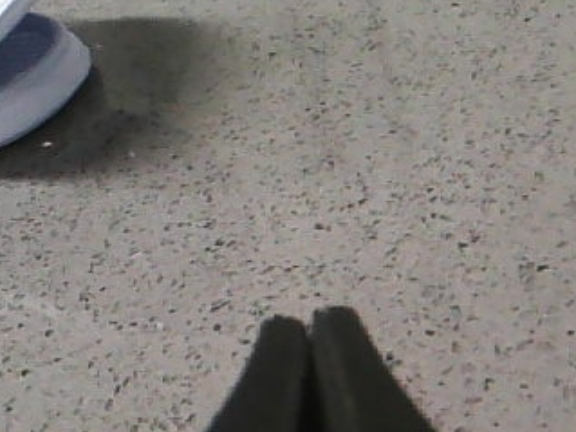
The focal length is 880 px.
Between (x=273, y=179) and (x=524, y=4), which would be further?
(x=524, y=4)

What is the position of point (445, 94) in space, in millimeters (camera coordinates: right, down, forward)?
(53, -41, 295)

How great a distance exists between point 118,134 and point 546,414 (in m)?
0.193

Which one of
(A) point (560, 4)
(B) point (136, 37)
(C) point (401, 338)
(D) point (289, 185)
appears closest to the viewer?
(C) point (401, 338)

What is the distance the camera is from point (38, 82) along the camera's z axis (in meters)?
0.332

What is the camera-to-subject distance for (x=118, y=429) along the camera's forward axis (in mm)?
237

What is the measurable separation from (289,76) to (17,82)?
0.100m

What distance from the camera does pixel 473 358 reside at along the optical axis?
0.219 m

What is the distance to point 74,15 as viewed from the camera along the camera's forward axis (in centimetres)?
41.5

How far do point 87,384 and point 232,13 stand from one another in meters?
0.185

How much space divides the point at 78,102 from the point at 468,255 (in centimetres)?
18.6

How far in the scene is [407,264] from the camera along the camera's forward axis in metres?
0.247

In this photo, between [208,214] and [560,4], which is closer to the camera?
[208,214]

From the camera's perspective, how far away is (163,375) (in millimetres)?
245

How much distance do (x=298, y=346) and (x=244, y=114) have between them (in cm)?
22.3

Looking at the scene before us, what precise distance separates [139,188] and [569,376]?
15.9 cm

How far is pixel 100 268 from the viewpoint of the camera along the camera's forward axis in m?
0.283

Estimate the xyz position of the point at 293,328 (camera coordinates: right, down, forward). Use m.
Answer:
(0.001, 0.014, 0.110)

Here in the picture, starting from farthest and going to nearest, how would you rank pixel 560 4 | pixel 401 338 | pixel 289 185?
pixel 560 4, pixel 289 185, pixel 401 338

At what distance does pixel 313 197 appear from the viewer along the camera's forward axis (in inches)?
10.94

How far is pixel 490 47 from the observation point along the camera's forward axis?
0.306m

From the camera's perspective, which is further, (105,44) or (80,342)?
(105,44)

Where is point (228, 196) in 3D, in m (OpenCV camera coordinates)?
(-0.020, -0.007, 0.290)
